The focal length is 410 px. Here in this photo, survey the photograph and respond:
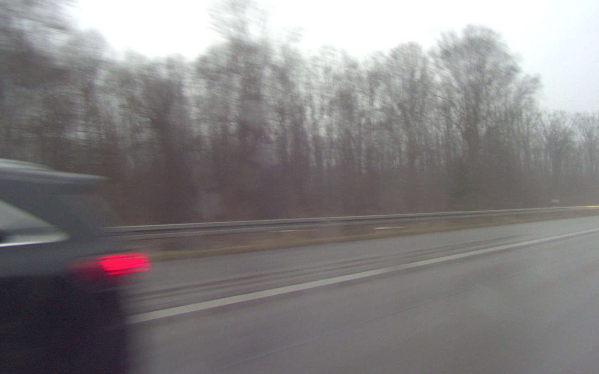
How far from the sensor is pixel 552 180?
2548 inches

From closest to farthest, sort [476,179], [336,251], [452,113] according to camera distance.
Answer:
1. [336,251]
2. [476,179]
3. [452,113]

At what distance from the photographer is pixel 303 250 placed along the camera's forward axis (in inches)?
427

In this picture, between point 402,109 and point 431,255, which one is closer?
point 431,255

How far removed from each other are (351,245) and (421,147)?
4625 cm

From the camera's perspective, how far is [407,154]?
5819cm

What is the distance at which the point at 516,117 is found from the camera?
55.3 meters

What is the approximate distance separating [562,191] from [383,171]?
1194 inches

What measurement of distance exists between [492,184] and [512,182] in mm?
2945

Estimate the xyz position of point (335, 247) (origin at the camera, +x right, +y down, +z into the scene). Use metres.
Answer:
(1.00, 1.64, 11.36)

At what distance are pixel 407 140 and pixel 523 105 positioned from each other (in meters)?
15.0

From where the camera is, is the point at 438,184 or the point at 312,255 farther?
the point at 438,184

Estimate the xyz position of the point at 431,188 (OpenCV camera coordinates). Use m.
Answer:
(16.71, 0.15, 52.07)

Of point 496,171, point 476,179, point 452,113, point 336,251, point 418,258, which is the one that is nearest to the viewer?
point 418,258

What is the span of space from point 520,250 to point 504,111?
150 ft

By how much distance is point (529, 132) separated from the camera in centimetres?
5056

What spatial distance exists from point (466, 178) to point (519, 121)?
48.9 feet

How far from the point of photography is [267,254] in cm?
986

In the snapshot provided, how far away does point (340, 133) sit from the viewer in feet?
62.0

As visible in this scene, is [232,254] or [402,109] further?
[402,109]

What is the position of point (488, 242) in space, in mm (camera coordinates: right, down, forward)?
(5816, 1661, 12790)

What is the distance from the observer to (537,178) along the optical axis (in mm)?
65534

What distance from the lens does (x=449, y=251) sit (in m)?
10.8
